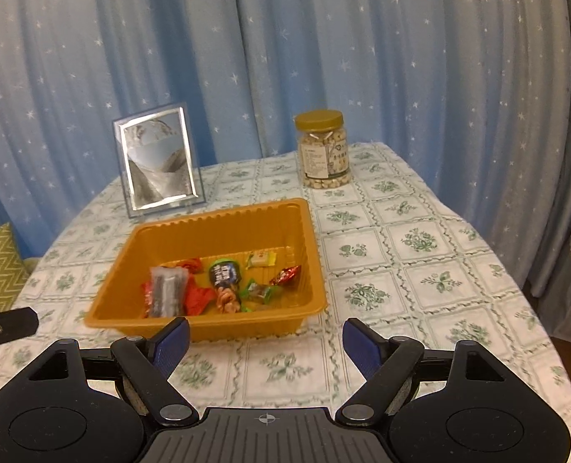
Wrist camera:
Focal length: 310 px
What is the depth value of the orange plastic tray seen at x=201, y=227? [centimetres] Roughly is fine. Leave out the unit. 45
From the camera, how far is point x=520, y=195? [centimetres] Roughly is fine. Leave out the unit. 98
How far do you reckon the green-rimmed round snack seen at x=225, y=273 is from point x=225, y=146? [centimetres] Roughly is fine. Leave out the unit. 50
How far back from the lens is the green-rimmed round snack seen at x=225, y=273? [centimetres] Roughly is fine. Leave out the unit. 40
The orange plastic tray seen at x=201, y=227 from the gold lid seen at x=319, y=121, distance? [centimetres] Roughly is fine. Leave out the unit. 29
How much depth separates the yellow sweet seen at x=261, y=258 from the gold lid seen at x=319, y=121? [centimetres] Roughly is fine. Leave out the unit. 11
